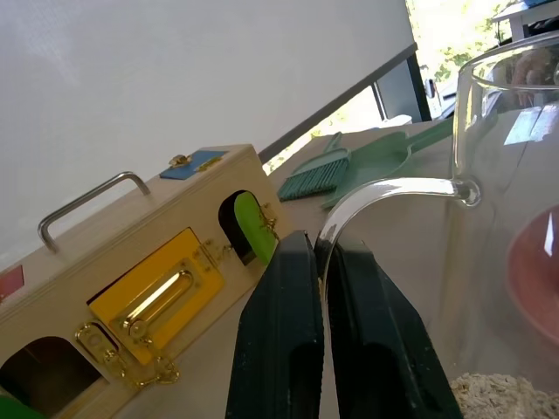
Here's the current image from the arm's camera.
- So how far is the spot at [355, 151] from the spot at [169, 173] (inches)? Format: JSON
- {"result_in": 11.4}
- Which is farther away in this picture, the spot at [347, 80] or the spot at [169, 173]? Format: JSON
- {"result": "spot at [347, 80]"}
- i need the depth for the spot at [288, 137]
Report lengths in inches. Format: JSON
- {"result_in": 34.3}
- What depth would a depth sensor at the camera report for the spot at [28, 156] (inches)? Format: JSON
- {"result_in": 20.8}
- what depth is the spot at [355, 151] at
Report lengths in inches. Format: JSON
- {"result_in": 20.9}
